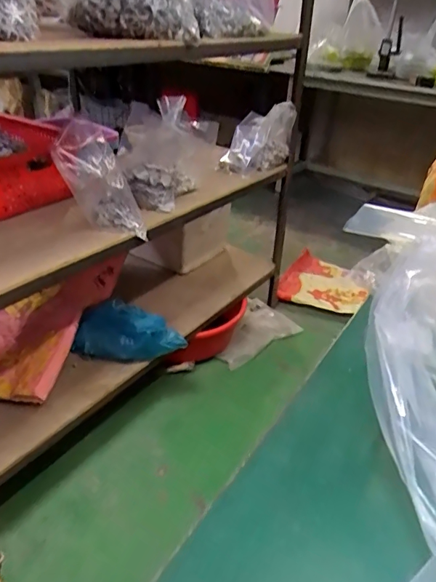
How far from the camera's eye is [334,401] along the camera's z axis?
1.382ft

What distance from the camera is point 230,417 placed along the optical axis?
138.1 centimetres

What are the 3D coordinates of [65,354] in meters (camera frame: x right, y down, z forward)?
(-0.393, 0.163, 1.177)

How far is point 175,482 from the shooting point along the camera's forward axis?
46.19 inches

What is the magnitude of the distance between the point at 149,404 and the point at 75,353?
27.1 centimetres

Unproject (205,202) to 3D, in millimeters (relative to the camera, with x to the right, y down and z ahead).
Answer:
(-32, -220, 1143)

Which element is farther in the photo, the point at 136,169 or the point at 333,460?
the point at 136,169

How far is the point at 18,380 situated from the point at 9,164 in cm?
50.1

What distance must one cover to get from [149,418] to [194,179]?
674 millimetres

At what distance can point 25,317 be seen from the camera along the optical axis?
4.189ft

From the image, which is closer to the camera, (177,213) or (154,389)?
(177,213)

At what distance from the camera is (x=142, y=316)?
3.817 ft

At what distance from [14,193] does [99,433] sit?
0.64 meters

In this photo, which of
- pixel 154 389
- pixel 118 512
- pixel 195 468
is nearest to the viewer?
pixel 118 512

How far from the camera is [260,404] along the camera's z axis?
1.41 m

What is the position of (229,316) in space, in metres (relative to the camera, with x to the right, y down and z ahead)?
(0.036, 0.075, 1.366)

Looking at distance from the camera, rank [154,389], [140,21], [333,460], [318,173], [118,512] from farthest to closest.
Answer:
[318,173], [154,389], [118,512], [140,21], [333,460]

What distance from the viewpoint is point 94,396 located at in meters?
1.11

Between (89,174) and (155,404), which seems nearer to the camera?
(89,174)

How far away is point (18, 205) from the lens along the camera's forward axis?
3.387 ft

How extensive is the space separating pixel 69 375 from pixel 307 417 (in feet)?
2.97

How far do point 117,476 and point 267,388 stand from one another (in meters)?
0.53

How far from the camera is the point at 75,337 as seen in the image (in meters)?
1.20
